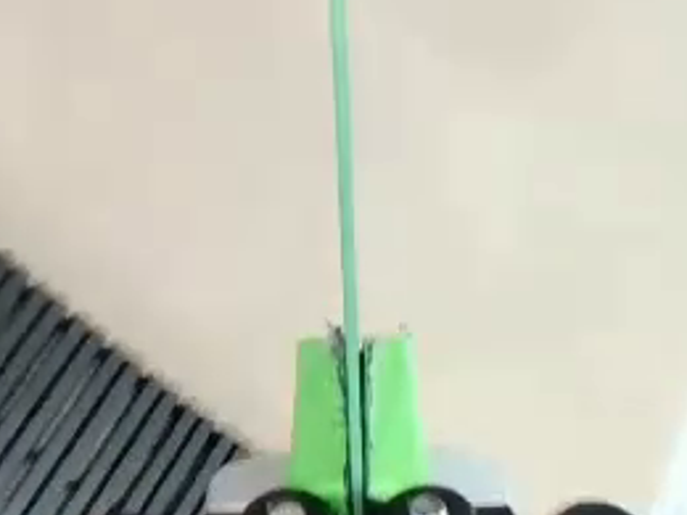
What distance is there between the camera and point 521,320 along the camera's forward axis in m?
0.424

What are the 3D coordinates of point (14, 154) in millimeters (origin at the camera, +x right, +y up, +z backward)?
(-113, 33, -315)

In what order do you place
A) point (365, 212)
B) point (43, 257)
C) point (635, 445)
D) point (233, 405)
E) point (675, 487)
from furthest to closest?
point (675, 487), point (635, 445), point (365, 212), point (233, 405), point (43, 257)

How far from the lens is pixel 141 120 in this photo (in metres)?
0.342

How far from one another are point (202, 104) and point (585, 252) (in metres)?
0.203

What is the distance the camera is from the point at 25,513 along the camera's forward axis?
0.277 metres

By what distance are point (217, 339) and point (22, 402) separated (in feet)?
0.276

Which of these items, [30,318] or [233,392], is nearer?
[30,318]

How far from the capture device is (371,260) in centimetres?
38.6

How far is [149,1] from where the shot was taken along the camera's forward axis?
352 mm

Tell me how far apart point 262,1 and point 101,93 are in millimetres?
83

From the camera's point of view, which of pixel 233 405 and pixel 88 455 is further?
pixel 233 405

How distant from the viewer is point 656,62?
0.511 metres

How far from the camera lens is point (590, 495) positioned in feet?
1.407

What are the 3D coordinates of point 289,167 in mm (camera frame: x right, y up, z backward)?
(-21, 35, -373)

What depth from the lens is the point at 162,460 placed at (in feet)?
0.990

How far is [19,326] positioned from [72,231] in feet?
0.160

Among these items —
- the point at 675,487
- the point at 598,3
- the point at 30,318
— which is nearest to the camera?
the point at 30,318

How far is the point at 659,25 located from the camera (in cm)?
51.9

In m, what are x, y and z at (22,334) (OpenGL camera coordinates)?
(-0.099, -0.025, -0.285)

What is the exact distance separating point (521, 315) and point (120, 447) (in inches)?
7.93

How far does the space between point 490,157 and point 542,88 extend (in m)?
0.055

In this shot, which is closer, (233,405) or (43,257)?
(43,257)
